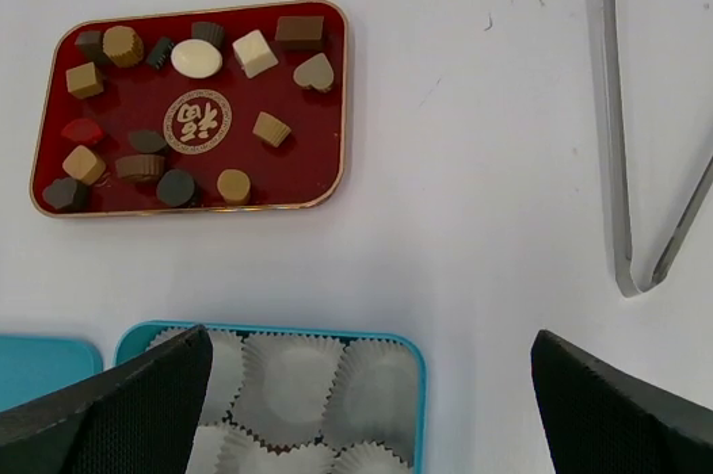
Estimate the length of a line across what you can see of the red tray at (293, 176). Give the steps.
Real size ≈ 23.5 cm
Edges: (43, 115), (345, 102)
Apparent size = √((345 - 43)² + (115 - 102)²) = 302 px
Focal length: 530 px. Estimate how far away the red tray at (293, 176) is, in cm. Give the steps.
Depth = focal length × real size / apparent size = 530 × 23.5 / 302 = 41.2 cm
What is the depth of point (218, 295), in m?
0.371
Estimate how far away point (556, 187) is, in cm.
35.5
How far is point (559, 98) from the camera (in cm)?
37.0
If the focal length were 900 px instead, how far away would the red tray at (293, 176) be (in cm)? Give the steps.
Depth = focal length × real size / apparent size = 900 × 23.5 / 302 = 70.0 cm
